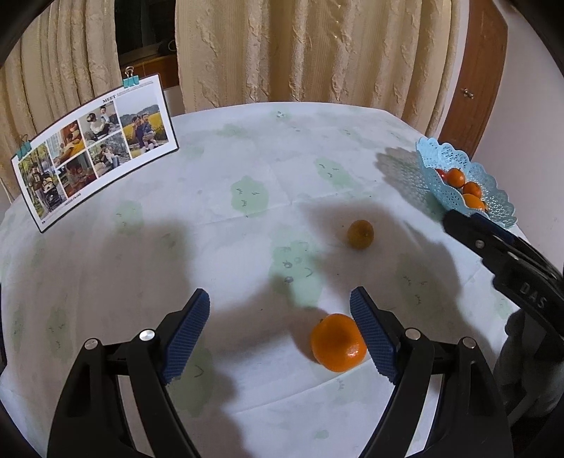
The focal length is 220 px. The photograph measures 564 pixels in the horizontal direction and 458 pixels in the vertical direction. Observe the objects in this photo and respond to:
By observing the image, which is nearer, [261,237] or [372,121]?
[261,237]

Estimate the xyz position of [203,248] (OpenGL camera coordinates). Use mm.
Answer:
(-72, -15, -197)

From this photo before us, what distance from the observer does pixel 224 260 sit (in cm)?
18.9

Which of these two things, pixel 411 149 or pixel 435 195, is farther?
pixel 411 149

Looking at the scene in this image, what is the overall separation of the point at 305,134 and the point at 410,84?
814 millimetres

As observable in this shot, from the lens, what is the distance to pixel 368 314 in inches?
3.51

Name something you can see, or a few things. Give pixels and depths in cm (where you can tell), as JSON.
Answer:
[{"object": "bright orange mandarin", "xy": [337, 342], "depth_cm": 11.9}, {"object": "duller small orange fruit", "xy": [360, 234], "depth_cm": 19.3}, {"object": "photo collage card", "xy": [95, 152]}, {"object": "wooden door", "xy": [472, 81]}, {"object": "round table", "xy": [247, 159], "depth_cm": 29.9}]

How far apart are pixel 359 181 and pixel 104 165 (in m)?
0.384

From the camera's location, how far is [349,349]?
0.116m

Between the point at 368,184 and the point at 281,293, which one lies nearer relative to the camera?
the point at 281,293

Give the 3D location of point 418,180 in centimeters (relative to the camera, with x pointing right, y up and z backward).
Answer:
(22.9, 8.6, -29.8)

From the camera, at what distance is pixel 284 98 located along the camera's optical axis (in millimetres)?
600

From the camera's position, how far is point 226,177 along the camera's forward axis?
10.60 inches

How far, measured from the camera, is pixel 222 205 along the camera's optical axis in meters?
0.235

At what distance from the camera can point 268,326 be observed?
6.04 inches

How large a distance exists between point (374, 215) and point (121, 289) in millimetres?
281

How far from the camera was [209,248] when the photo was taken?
196 millimetres

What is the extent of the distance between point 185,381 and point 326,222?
19.8 centimetres
